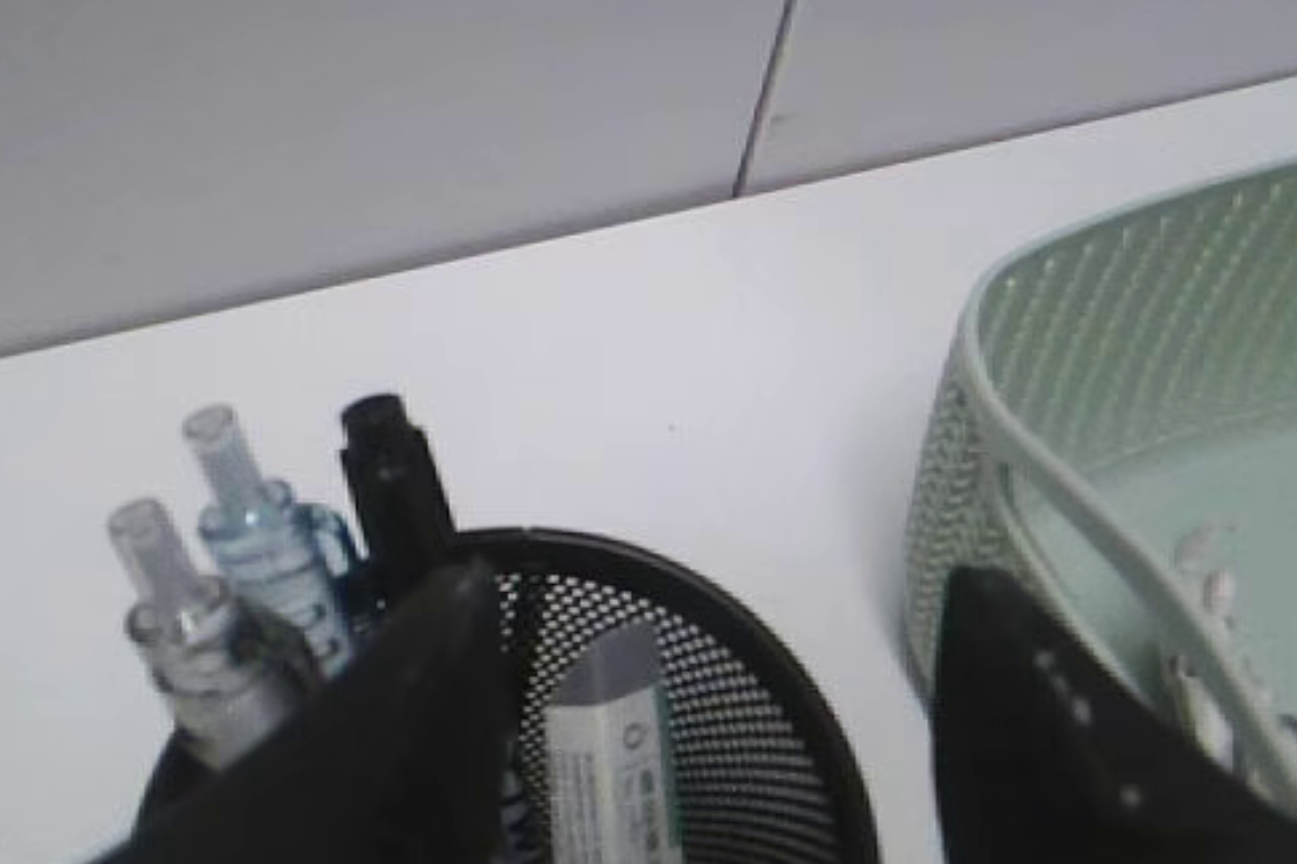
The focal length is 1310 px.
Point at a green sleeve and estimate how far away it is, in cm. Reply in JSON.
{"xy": [624, 811], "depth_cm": 16.7}
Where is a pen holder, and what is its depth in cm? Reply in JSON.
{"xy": [744, 785], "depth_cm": 17.1}
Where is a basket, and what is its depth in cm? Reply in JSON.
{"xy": [1169, 359], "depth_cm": 31.2}
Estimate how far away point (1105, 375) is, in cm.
30.1
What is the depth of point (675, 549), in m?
0.298
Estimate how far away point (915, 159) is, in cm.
42.8
